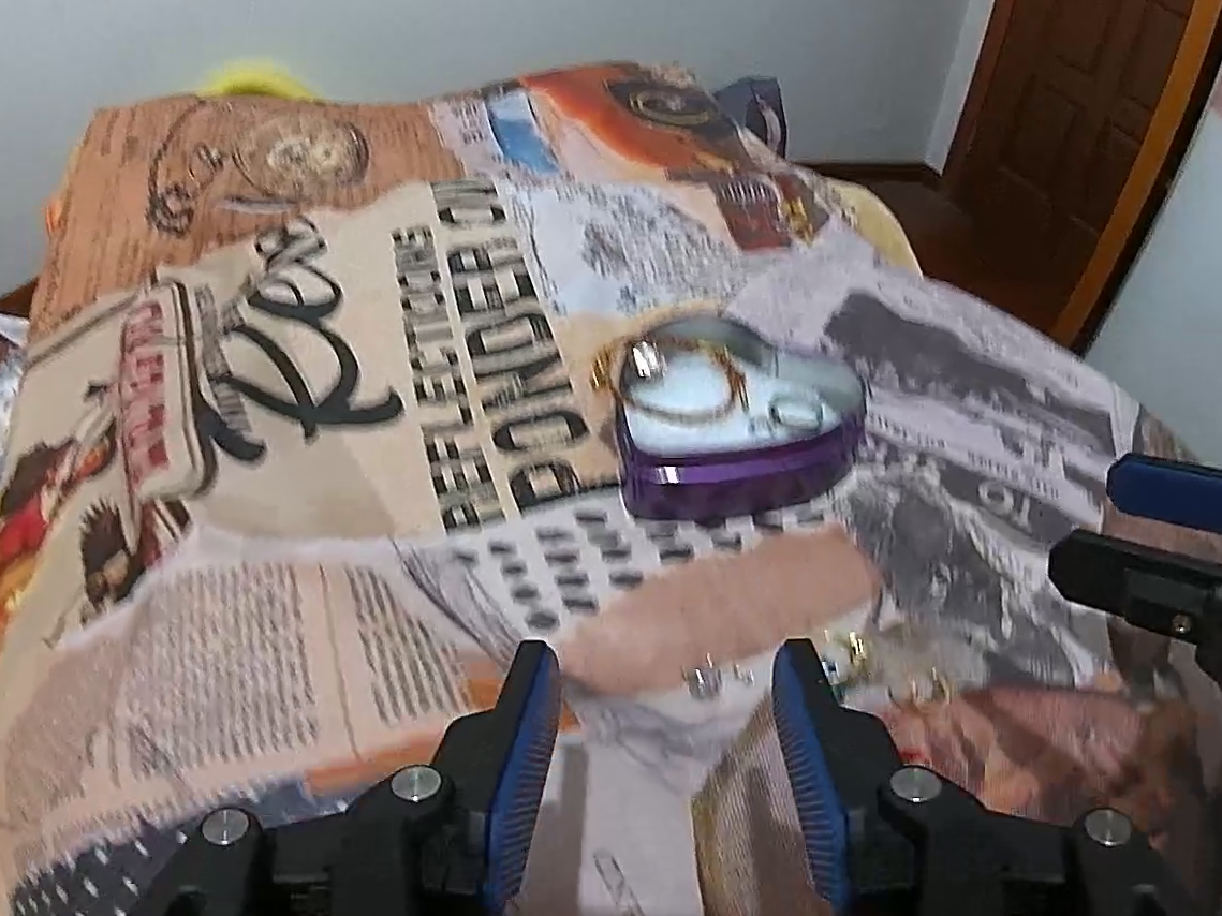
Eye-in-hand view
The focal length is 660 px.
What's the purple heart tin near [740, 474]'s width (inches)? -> 3.8
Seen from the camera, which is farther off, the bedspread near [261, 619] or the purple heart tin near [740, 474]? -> purple heart tin
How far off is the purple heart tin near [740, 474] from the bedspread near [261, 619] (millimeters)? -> 163
